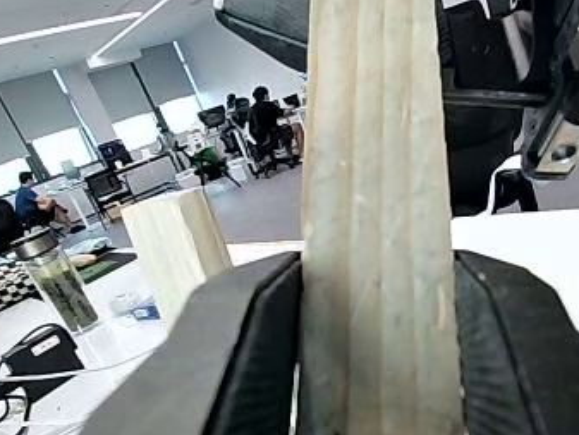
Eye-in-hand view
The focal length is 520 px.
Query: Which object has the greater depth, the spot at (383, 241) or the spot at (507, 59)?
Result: The spot at (507, 59) is the farther one.
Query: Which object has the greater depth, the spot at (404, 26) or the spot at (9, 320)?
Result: The spot at (9, 320) is the farther one.
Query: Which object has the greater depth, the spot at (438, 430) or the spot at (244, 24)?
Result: The spot at (244, 24) is the farther one.
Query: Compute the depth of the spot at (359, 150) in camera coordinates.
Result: It's about 10.1 cm away.
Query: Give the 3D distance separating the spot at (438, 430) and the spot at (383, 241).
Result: About 3.3 cm apart.
